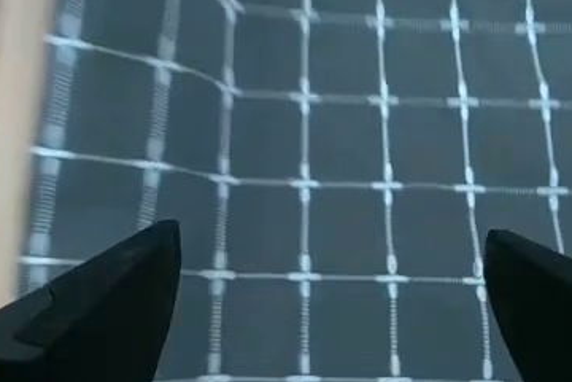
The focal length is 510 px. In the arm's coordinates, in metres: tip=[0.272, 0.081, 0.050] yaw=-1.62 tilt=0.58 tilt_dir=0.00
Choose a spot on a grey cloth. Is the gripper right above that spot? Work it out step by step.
Grey cloth: at (336, 88)
Where the gripper would land: (324, 254)
Gap right in the picture ~ 0.005 m
Gap up in the picture ~ 0.060 m
Picture right, in the arm's axes = (cos(yaw), sin(yaw)) = (cos(-1.62), sin(-1.62)) = (-0.049, -0.999)
Picture up, in the arm's axes = (-sin(yaw), cos(yaw)) = (0.999, -0.049)
Move = gap right * picture right + gap up * picture up = 0.005 * (-0.049, -0.999) + 0.060 * (0.999, -0.049) = (0.060, -0.008) m
New position = tip + move = (0.272, 0.081) + (0.060, -0.008) = (0.332, 0.073) m
Distance to move = sqrt(0.060**2 + (-0.008)**2) = 0.061 m
Lined up (within 0.02 m)? 0.061 >= 0.02, so no
